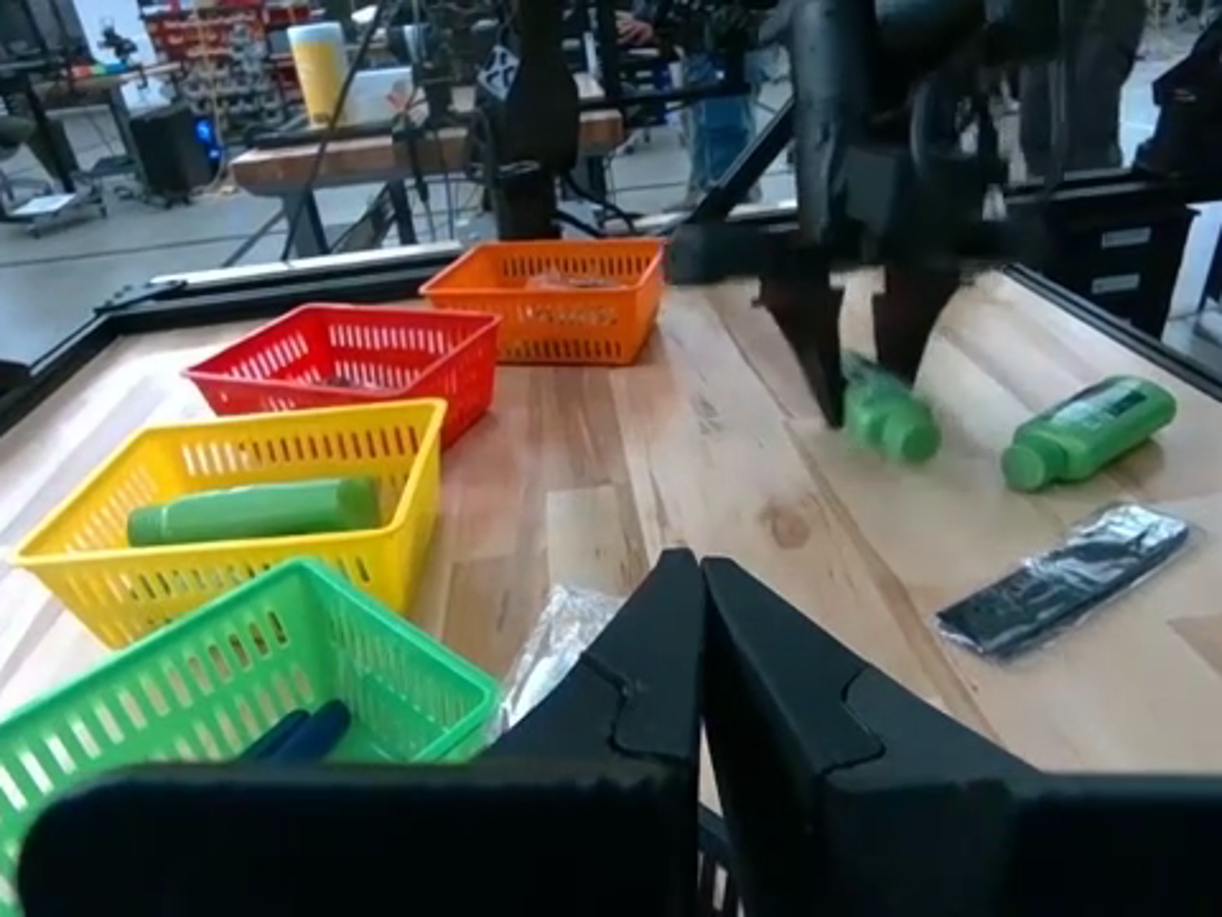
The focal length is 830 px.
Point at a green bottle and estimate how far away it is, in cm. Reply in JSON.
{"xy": [1106, 421], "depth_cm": 43.7}
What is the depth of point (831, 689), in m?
0.069
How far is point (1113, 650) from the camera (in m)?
0.328
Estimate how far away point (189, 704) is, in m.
0.308
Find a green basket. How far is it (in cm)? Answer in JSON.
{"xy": [291, 645], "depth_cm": 32.9}
